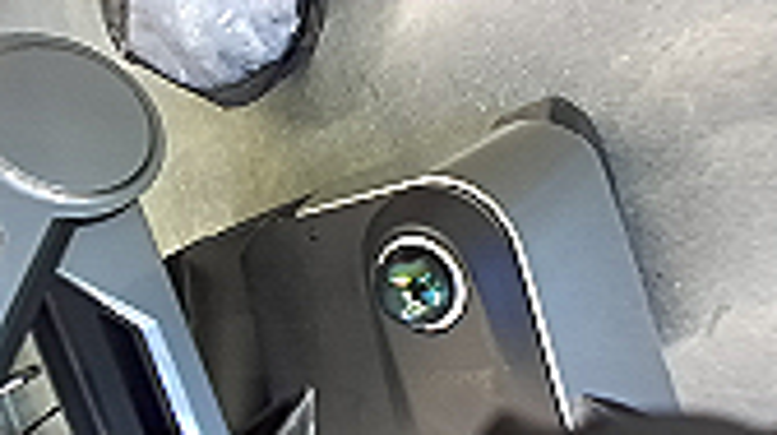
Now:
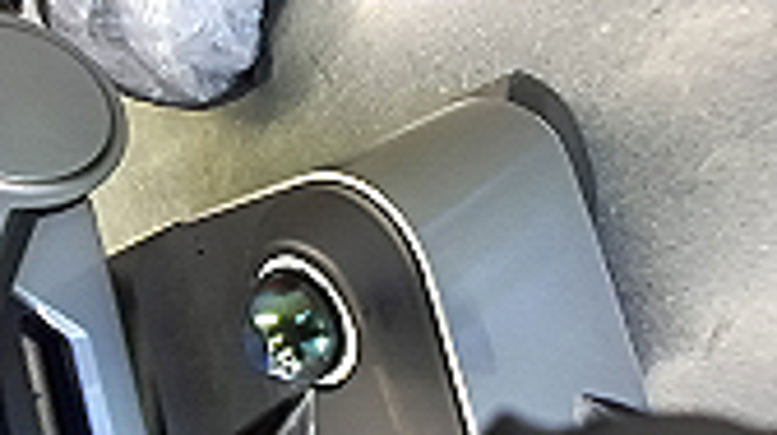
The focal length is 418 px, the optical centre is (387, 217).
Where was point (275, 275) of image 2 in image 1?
[399, 252]
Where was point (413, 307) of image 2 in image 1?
[507, 272]
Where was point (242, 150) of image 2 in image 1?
[288, 156]
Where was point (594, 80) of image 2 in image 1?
[614, 102]
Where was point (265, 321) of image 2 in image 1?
[400, 282]
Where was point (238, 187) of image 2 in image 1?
[284, 190]
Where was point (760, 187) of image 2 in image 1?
[753, 192]
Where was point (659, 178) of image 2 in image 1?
[669, 183]
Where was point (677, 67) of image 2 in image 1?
[685, 91]
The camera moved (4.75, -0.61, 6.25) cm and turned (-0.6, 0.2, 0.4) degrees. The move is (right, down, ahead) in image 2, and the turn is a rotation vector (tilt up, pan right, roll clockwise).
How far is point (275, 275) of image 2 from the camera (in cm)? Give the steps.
Same point in image 1: (399, 252)
Lens distortion: small
With the camera's turn undone = (399, 252) rotated by (0.6, -0.2, -0.4) degrees = (398, 248)
Parallax in x = 398 - 275 = 123 px
Pixels from centre = 398 - 387 = 11 px
Depth = (focal length · move right - pixels from centre · move ahead) / parallax = (418 · 4.75 - 11 · 6.25) / 123 = (1985.5 - 68.75) / 123 = 1916.75 / 123 = 15.6 cm
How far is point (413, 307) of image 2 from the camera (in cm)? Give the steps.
Same point in image 1: (507, 272)
Lens distortion: small
With the camera's turn undone = (507, 272) rotated by (0.6, -0.2, -0.4) degrees = (506, 267)
Parallax in x = 506 - 413 = 93 px
Pixels from centre = 506 - 387 = 119 px
Depth = (focal length · move right - pixels from centre · move ahead) / parallax = (418 · 4.75 - 119 · 6.25) / 93 = (1985.5 - 743.75) / 93 = 1241.75 / 93 = 13.4 cm
